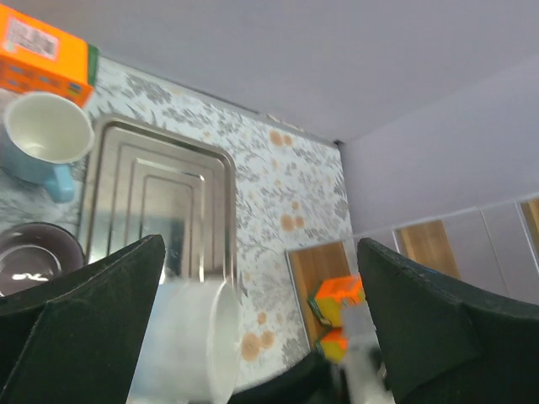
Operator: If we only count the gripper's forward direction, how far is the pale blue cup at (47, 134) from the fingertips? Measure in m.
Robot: 0.226 metres
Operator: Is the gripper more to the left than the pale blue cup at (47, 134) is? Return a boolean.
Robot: False
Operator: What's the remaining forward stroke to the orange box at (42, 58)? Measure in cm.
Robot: 31.3 centimetres
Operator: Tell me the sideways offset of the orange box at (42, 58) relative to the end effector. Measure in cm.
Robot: 27.2 centimetres left
